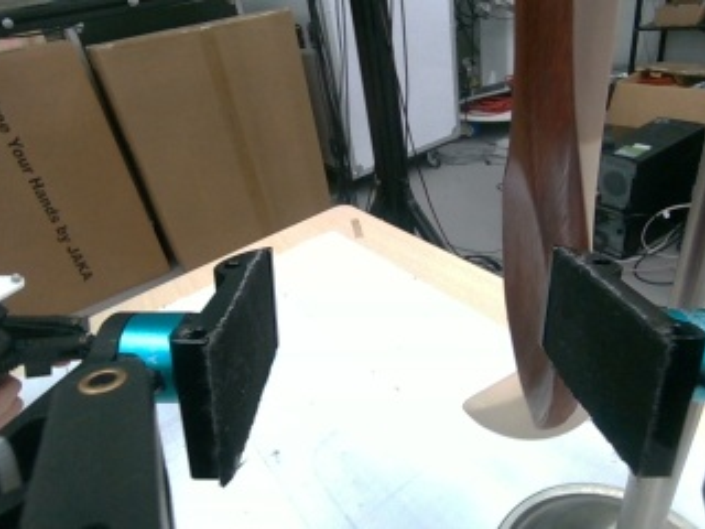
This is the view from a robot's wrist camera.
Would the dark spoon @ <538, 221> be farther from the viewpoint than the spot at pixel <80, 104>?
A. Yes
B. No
B
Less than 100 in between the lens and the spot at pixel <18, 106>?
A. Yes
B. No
A
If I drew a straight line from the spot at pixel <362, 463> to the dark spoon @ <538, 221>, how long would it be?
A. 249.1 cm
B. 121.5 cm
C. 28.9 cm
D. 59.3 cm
C
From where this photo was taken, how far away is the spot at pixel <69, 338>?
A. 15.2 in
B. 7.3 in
A
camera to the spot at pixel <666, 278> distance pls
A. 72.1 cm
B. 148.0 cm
B
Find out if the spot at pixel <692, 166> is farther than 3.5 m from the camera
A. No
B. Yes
A
